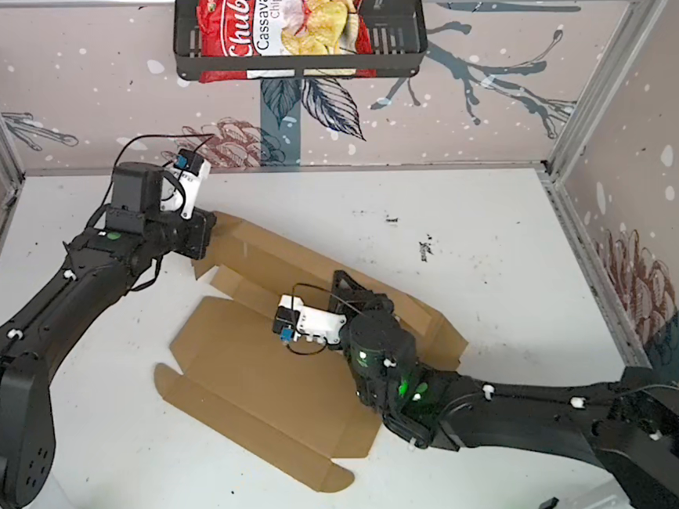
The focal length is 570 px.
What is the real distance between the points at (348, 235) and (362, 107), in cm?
27.0
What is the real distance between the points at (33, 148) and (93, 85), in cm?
22.3
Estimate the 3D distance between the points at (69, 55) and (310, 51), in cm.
47.2
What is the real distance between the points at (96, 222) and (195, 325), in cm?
33.9
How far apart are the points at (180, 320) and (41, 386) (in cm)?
53.1
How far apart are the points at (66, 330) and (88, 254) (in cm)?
11.9
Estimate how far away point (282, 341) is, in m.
0.739
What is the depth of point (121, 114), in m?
1.167
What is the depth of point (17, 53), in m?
1.069
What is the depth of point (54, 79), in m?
1.095
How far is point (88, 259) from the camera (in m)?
0.626
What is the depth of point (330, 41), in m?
0.892
